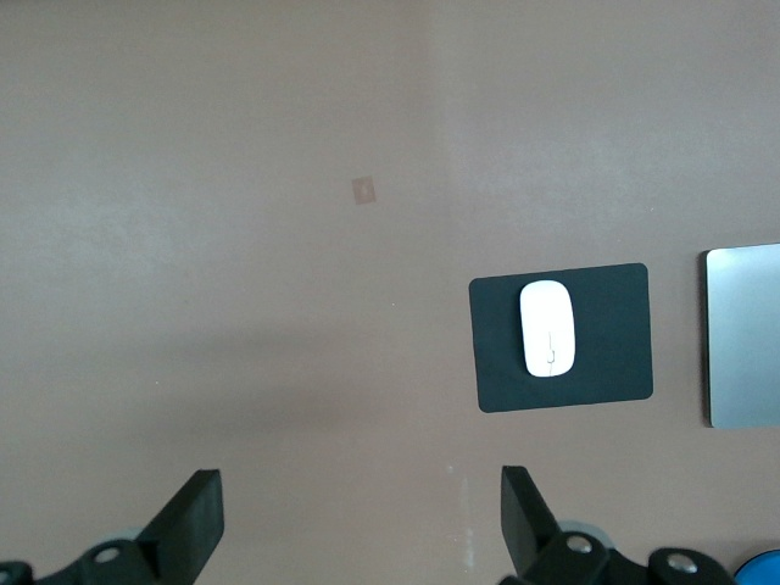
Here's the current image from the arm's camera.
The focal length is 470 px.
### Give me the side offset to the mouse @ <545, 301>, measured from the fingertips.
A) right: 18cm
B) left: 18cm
A

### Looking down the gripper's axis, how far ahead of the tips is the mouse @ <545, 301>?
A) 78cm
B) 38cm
B

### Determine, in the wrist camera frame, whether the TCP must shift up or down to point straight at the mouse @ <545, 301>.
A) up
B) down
A

